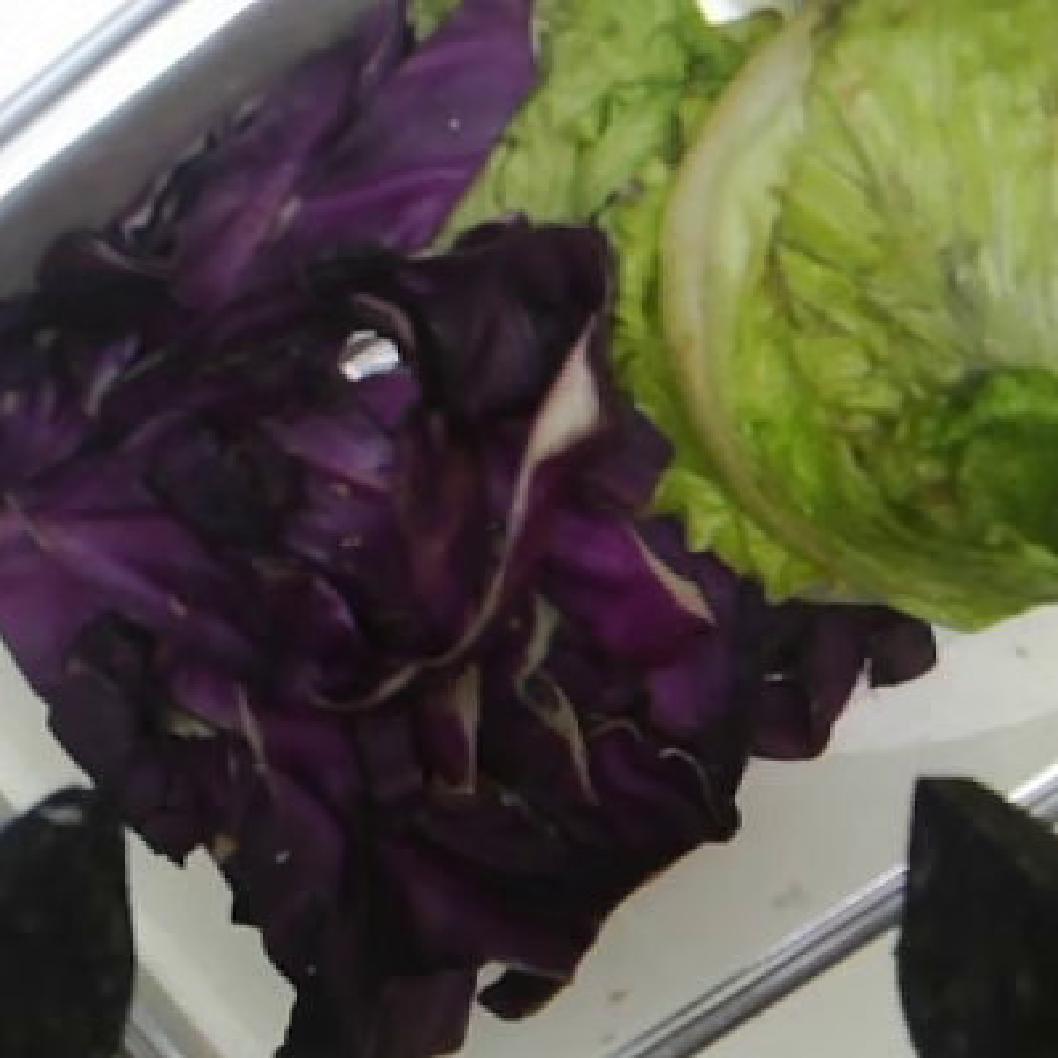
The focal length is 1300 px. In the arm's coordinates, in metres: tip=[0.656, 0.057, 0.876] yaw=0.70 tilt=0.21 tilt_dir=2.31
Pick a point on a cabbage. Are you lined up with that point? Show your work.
Cabbage: pixel (377, 666)
Where the gripper would land: (516, 688)
Error right in the image ≈ -0.019 m
Error up in the image ≈ 0.005 m
Image right, in the arm's axes = (cos(yaw), sin(yaw)) = (cos(0.70), sin(0.70)) = (0.765, 0.644)
Image up, in the arm's axes = (-sin(yaw), cos(yaw)) = (-0.644, 0.765)
Move = error right × image right + error up × image up = -0.019 × (0.765, 0.644) + 0.005 × (-0.644, 0.765) = (-0.018, -0.008) m
Goal = tip + move = (0.656, 0.057) + (-0.018, -0.008) = (0.638, 0.049) m
Length of the move = √((-0.018)² + (-0.008)²) = 0.01970 m
Lined up (within 0.02 m)? 0.01970 < 0.02, so yes
